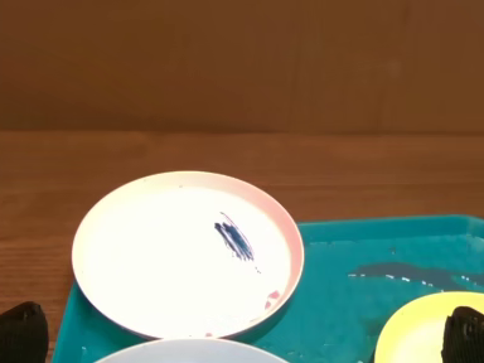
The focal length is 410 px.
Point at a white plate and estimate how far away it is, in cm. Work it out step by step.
Pixel: (188, 255)
Endpoints: (72, 255), (303, 255)
Apparent size = 303 - 72 = 231 px
Real size: about 18.2 cm
Distance = focal length * real size / apparent size = 410 * 18.2 / 231 = 32.3 cm
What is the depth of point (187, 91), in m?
0.59
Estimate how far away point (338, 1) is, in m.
0.54
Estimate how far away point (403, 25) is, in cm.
56.8
